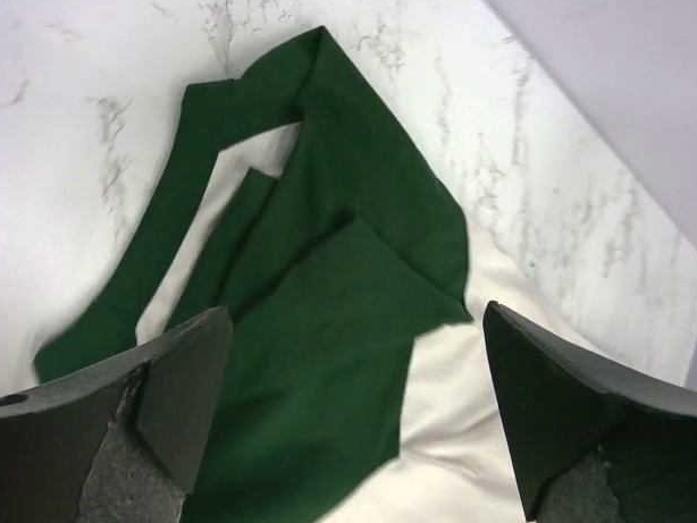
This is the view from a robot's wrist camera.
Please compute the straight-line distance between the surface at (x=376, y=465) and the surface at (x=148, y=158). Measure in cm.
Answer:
28.7 centimetres
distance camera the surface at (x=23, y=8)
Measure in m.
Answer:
0.215 metres
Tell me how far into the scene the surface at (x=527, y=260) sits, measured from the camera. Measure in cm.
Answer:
45.2 centimetres
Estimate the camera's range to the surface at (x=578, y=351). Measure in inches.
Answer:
3.9 inches
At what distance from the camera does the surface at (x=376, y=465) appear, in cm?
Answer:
36.4 centimetres
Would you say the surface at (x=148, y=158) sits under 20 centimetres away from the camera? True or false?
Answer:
false
